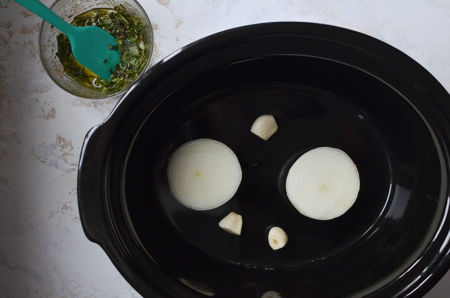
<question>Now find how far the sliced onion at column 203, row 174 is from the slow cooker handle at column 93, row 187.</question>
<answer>11.2 centimetres</answer>
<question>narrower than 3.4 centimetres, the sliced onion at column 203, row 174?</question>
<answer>no</answer>
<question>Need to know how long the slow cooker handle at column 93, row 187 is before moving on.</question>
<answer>10.4 centimetres</answer>
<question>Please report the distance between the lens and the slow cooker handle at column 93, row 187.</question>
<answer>39.3 centimetres</answer>
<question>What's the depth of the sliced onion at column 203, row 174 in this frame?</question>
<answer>44.6 centimetres</answer>
